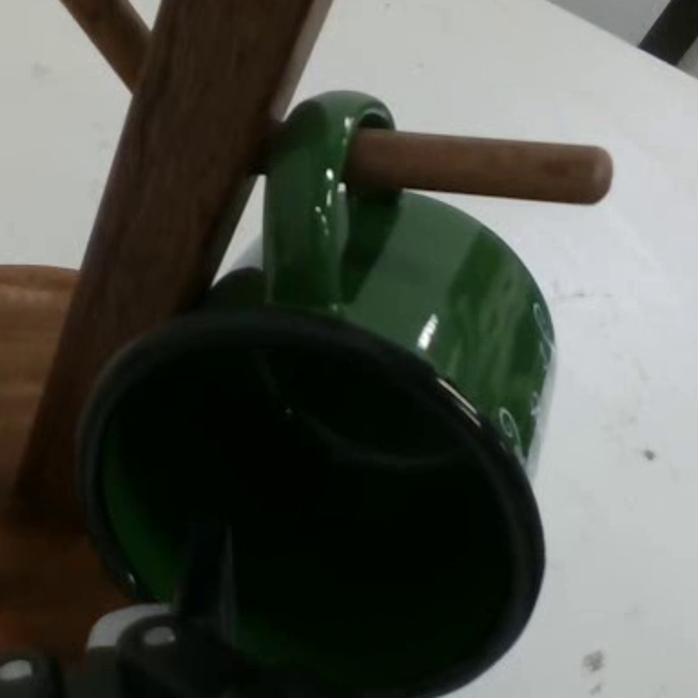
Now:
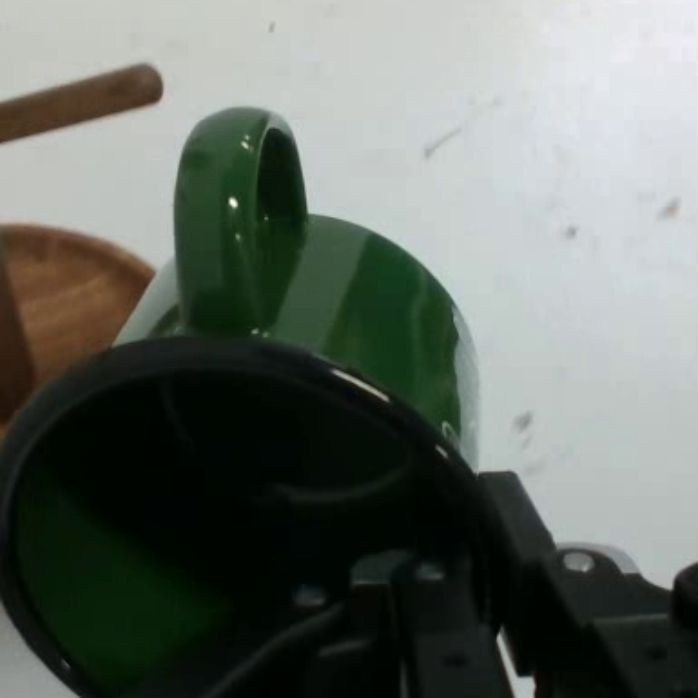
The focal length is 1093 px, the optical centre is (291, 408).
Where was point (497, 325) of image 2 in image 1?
[571, 537]
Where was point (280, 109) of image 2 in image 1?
hidden
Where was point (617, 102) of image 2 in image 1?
[694, 333]
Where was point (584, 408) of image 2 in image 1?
[659, 661]
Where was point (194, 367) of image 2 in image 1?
moved
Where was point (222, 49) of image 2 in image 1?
hidden
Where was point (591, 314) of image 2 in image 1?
[668, 552]
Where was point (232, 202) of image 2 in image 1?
moved
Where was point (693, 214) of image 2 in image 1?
out of view
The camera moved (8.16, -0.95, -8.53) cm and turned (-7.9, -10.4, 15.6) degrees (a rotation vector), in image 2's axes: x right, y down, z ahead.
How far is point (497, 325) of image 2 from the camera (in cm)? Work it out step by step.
Match in image 1: (571, 537)
Lens distortion: small
Without the rotation = (571, 537) rotated by (7.9, 10.4, -15.6) degrees = (798, 277)
Disparity in x = 798 - 497 = 301 px
Pixels from centre = 798 - 291 = 507 px
Depth = (focal length * move right - pixels from centre * move ahead) / disparity = (1093 * 8.16 - 507 * (-8.53)) / 301 = (8918.88 - (-4324.71)) / 301 = 13243.59 / 301 = 44.0 cm
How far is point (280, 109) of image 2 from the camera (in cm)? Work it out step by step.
Match in image 1: hidden, so can't triangulate
Depth ~ 49.8 cm
